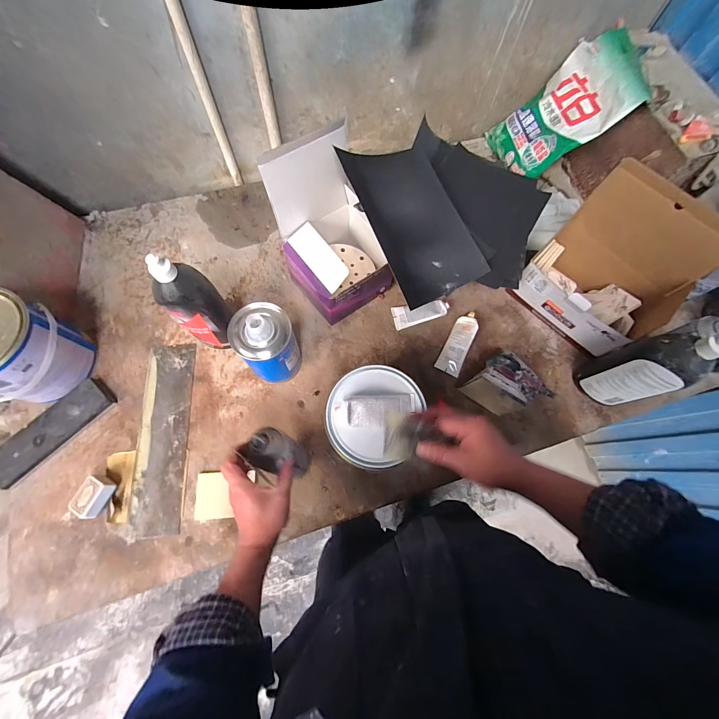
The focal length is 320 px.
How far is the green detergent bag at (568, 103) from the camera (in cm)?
70.6
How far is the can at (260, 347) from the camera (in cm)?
56.5
